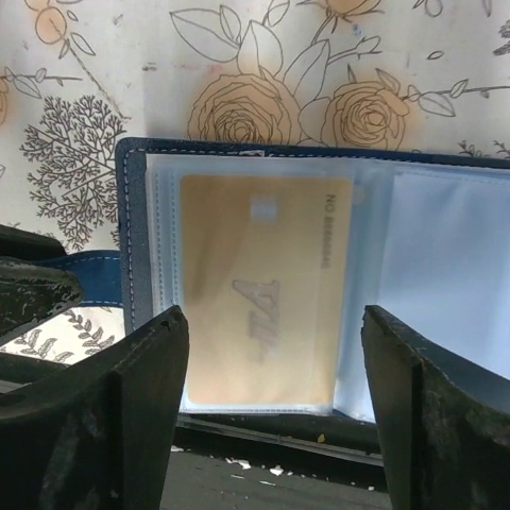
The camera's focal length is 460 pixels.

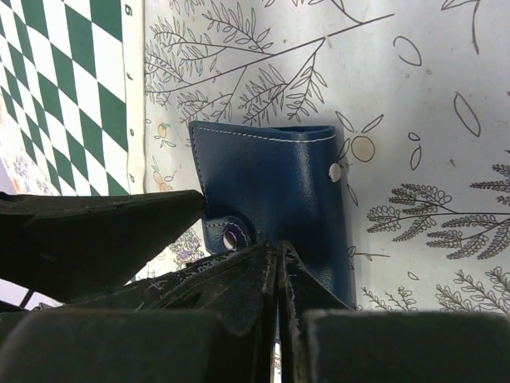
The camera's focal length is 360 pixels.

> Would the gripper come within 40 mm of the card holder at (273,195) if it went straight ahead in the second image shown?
yes
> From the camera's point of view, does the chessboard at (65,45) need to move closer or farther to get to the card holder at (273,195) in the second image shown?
closer
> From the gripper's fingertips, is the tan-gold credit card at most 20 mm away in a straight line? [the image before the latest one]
no
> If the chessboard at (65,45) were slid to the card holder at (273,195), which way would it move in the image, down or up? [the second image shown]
down
